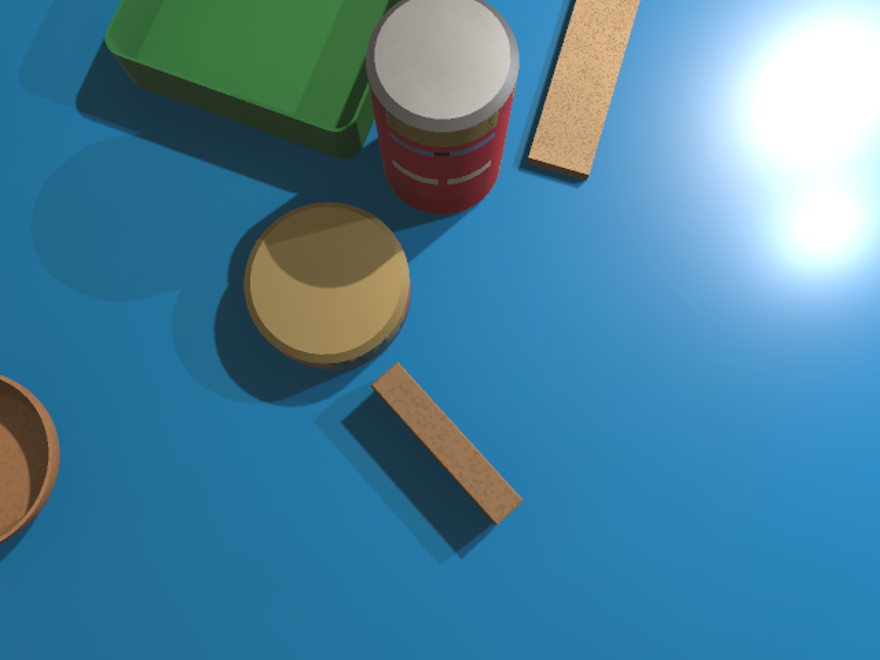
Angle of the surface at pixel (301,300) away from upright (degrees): 90°
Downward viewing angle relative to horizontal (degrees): 80°
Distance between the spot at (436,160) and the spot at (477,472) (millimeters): 154 millimetres
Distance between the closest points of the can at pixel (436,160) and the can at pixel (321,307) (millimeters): 22 millimetres
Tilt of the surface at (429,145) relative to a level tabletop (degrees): 90°
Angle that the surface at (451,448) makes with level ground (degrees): 0°
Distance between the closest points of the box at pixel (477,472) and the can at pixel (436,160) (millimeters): 87 millimetres
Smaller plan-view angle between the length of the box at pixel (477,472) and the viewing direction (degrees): 42°
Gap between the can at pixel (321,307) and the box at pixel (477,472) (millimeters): 12 millimetres
